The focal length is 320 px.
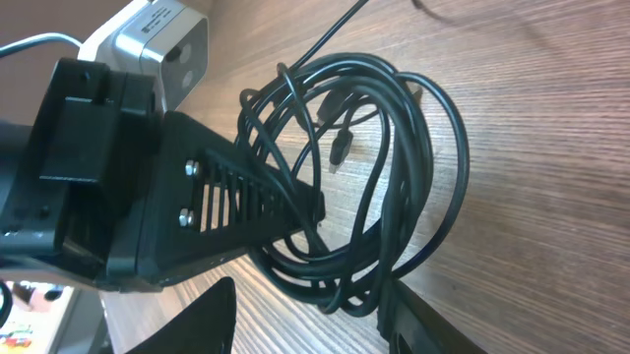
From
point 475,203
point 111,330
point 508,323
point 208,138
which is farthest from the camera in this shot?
point 111,330

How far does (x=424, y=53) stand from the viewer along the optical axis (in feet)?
0.825

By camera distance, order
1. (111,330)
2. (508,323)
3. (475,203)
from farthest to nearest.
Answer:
(111,330)
(475,203)
(508,323)

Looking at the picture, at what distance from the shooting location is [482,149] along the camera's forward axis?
0.639 feet

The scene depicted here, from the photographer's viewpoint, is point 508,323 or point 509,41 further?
point 509,41

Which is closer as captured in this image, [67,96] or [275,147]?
[67,96]

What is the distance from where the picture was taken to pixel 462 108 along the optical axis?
21.3 cm

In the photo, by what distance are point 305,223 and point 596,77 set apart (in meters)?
0.168

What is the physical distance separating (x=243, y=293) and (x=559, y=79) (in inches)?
12.24

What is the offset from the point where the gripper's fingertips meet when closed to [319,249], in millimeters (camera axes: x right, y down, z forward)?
(3, -5, 38)

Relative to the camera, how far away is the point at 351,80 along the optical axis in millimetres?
133

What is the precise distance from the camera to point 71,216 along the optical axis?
89 millimetres

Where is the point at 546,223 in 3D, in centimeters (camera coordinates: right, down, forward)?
(11.9, 2.4, 16.0)

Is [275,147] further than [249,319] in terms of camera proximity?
No

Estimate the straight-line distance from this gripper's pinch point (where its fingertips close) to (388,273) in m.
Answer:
0.031

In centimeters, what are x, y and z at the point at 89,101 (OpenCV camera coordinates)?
(-6.9, -2.3, 9.8)

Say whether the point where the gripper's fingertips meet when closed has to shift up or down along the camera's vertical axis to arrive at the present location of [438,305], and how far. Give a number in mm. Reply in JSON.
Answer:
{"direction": "down", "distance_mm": 41}

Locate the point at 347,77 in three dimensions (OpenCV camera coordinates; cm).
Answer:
(1.5, -4.2, 13.5)

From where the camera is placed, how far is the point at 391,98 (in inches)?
4.70

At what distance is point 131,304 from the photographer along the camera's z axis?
0.558 m

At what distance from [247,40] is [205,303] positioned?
1.778 feet

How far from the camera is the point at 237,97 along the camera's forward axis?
1.614 ft

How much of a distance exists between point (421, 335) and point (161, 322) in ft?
1.581

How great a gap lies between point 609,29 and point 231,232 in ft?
0.711

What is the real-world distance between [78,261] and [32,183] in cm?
2.9

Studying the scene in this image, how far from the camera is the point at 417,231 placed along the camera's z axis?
0.210m

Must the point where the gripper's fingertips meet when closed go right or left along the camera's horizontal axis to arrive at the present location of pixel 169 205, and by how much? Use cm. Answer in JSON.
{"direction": "left", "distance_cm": 5.2}
